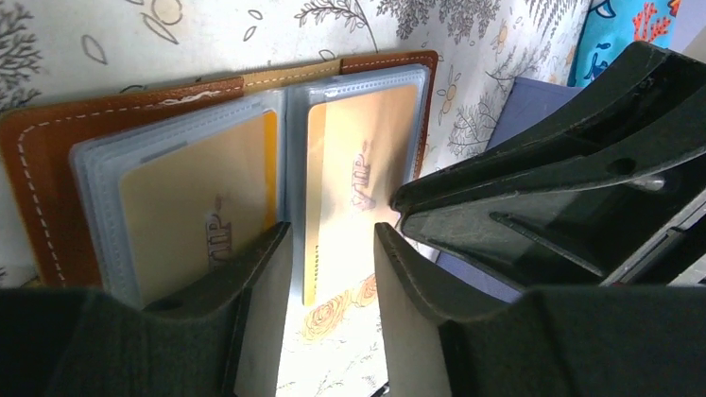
Is the brown card holder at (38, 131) left or right of the gripper, and by how much, in cm? No need to be exact.

6 centimeters left.

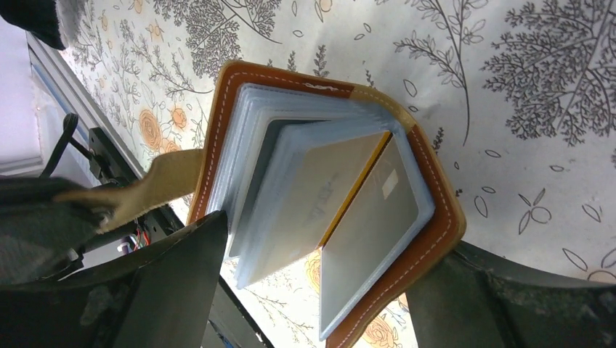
Is the brown card holder at (182, 168) left or right of the gripper, and by how much, in cm? No need to be exact.

5 centimeters left.

